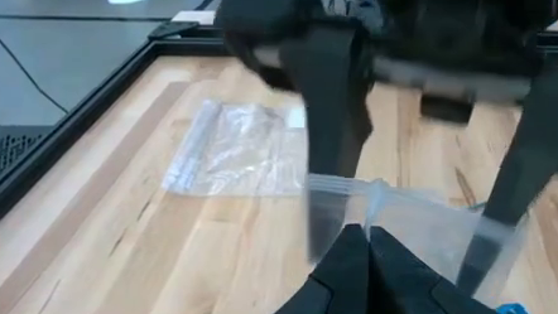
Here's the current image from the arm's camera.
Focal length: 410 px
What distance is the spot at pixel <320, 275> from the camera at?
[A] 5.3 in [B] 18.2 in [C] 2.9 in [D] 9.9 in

C

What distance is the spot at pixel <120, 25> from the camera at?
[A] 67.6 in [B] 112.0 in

B

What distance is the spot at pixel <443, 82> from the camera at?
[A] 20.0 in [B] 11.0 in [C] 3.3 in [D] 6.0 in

D

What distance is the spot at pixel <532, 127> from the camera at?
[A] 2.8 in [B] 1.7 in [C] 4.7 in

C

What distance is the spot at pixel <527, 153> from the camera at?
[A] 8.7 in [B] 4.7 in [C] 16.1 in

B

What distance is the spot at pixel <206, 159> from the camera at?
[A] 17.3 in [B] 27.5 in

A

